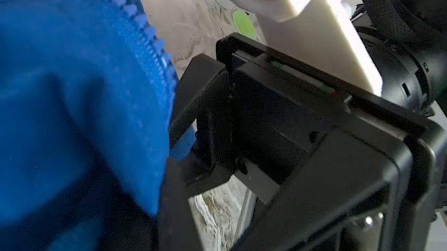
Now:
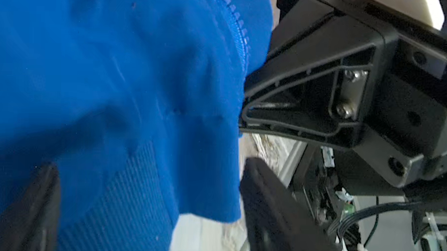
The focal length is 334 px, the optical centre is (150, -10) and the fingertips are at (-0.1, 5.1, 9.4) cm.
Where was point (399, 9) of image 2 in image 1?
[333, 74]
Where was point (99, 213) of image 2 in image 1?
out of view
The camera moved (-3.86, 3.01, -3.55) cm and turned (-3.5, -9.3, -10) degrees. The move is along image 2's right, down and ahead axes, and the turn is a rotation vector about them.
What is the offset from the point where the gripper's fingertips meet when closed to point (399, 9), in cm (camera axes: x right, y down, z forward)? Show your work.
Match in image 1: (333, 74)
Lens distortion: small
Without the rotation = (333, 74) rotated by (3.5, 9.3, 10) degrees = (389, 98)
Parallax in y = 98 − 9 = 89 px
Pixels from centre = 98 − (-10) = 108 px
Depth = (focal length × move down − pixels from centre × move ahead) / parallax = (334 × 3.01 − 108 × (-3.55)) / 89 = (1005.34 − (-383.4)) / 89 = 1388.74 / 89 = 15.6 cm
Right of the camera = (x − centre x) × depth / focal length = (399 − 150) × 15.6 / 334 = 11.6 cm
Down from the camera = (y − centre y) × depth / focal length = (9 − (-10)) × 15.6 / 334 = 0.9 cm
From the fingertips = (right, down, depth) − fingertips = (11.6, 0.9, 15.6) − (-0.1, 5.1, 9.4) = (11.7, -4.2, 6.2) cm
Between the fingers? no
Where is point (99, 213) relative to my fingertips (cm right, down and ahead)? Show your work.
Match in image 1: out of view, so can't triangulate
Depth by eye ≈ 10.3 cm
Right of the camera ≈ -1.6 cm
Down from the camera ≈ 6.4 cm
From the fingertips = (right, down, depth) − fingertips = (-1.6, 6.4, 10.3) − (-0.1, 5.1, 9.4) = (-1.5, 1.3, 0.9) cm
Between the fingers? maybe
